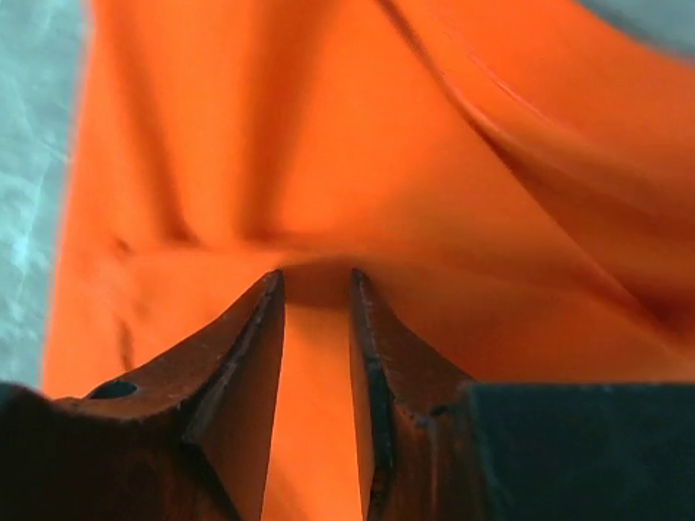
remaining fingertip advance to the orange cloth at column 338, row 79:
3.0 cm
